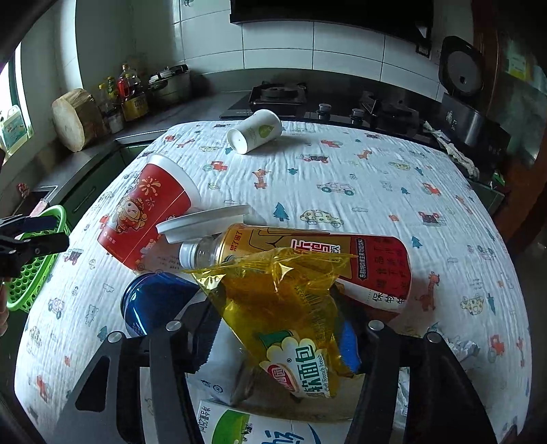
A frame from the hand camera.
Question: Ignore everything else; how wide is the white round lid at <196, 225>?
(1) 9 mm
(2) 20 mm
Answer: 2

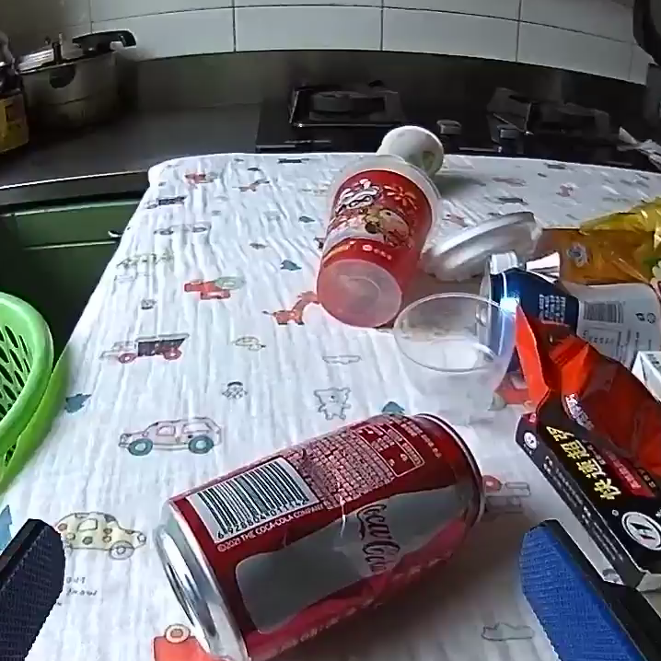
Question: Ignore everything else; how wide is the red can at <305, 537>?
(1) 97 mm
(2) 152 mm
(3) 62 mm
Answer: 3

